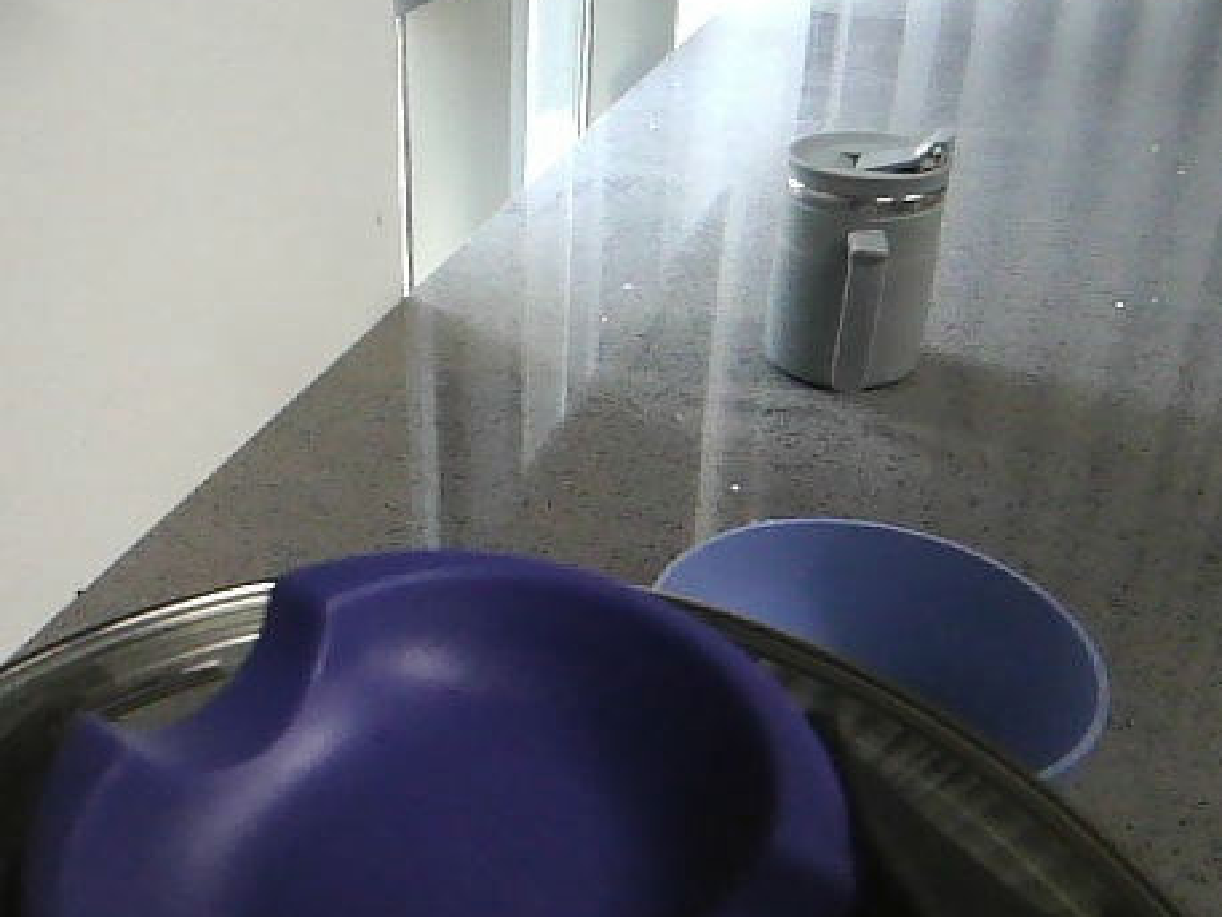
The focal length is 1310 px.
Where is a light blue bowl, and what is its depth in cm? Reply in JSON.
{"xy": [918, 608], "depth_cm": 50.4}
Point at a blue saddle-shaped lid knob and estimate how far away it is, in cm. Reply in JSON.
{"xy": [496, 846], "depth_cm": 9.7}
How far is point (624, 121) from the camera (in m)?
1.206
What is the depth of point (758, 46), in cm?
144.4
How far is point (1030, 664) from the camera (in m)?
0.464
